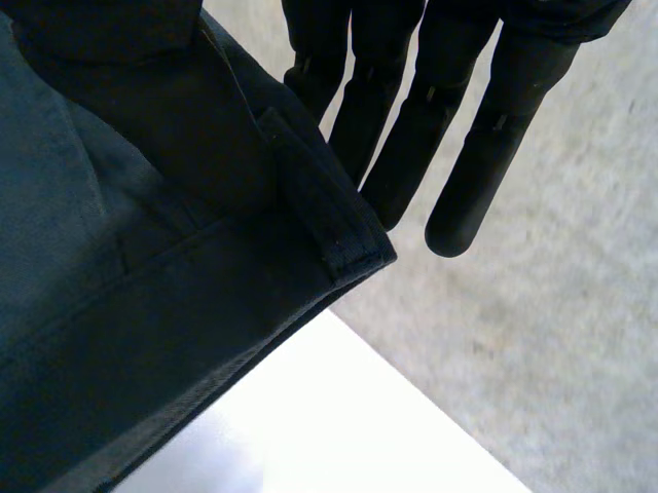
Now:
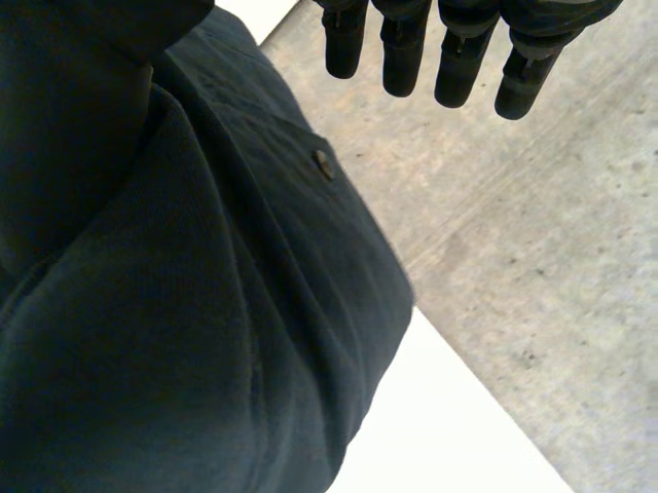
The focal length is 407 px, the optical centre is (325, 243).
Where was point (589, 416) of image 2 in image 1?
[405, 309]
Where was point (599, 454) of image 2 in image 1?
[416, 338]
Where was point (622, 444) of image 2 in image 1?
[431, 326]
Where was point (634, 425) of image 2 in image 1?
[439, 309]
